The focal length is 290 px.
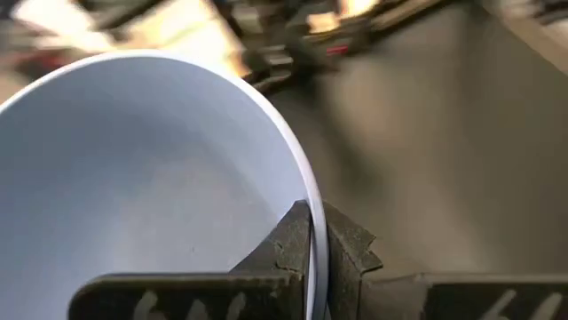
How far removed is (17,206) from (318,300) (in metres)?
0.157

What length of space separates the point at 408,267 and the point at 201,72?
0.104m

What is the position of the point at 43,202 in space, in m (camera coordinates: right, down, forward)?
(-0.127, 0.021, 0.149)

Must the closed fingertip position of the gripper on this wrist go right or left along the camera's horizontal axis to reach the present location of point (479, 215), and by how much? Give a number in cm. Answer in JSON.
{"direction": "right", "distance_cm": 24.4}

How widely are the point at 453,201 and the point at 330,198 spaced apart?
171mm

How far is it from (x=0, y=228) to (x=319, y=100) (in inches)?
18.55

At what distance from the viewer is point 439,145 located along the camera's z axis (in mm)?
421

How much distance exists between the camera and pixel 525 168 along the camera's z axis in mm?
374

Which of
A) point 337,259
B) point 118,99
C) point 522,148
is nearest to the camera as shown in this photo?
point 337,259

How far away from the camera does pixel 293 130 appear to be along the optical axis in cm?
53.3

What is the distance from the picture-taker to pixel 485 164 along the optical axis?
390mm

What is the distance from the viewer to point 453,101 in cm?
44.1

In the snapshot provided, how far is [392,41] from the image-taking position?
1.756 feet

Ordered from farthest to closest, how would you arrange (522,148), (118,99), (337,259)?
(522,148) → (118,99) → (337,259)

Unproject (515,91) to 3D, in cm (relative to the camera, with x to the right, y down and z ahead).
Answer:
(33.2, -10.4, 41.3)

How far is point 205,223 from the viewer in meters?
0.157

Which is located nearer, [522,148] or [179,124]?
[179,124]

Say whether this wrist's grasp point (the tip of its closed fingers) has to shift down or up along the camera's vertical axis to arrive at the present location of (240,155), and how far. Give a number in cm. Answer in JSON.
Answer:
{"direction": "up", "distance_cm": 2.3}

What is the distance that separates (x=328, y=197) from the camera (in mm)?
451

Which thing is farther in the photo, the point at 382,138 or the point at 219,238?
the point at 382,138

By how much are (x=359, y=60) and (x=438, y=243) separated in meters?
0.350

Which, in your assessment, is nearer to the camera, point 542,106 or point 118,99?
point 118,99

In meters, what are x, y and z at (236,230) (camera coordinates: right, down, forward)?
(-0.027, 0.036, 0.153)

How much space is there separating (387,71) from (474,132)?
0.180m

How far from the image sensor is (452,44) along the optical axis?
48.5 cm

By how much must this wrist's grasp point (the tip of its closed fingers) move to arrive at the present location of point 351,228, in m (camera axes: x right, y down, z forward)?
(0.008, -0.001, -0.029)

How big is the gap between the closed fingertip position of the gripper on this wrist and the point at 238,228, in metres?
0.058
